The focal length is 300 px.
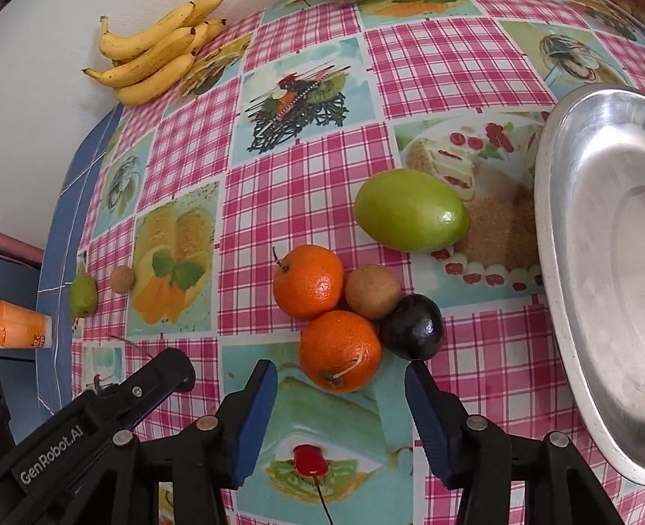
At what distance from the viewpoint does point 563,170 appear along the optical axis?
110 mm

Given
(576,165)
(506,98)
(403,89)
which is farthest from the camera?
(403,89)

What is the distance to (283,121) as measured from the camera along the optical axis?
0.211m

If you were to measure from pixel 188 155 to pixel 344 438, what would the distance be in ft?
0.879

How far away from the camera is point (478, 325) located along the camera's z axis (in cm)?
12.6

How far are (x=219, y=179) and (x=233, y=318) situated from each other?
11.3 centimetres

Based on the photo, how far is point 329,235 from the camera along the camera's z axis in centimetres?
17.0

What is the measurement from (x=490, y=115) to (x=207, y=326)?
9.20 inches

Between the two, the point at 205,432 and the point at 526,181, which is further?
the point at 526,181

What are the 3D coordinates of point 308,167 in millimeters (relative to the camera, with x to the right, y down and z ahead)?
(-9, -63, 188)

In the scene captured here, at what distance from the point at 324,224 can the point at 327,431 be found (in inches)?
4.60

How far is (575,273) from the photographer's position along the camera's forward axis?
0.109 metres

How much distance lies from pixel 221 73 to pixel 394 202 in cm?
28.9

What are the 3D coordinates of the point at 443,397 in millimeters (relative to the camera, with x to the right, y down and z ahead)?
(37, 41, 78)

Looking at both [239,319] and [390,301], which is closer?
[390,301]

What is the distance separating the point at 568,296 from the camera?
0.104 m

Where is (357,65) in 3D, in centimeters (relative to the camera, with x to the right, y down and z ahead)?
(2.6, -16.2, 20.1)

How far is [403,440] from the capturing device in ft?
0.405

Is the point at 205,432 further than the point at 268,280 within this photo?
No

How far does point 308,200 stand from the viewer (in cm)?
18.1

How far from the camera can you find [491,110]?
15.0 centimetres

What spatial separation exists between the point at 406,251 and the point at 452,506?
136 millimetres

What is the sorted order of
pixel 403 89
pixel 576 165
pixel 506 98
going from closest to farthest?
pixel 576 165 < pixel 506 98 < pixel 403 89
